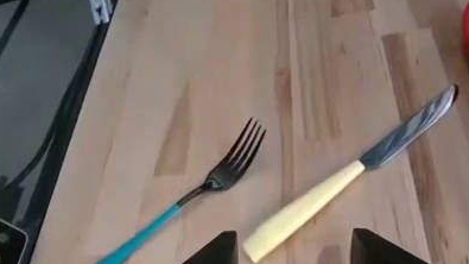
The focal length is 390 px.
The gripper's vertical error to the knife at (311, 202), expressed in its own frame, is 0.06 m down.
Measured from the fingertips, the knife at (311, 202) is 0.17 m away.
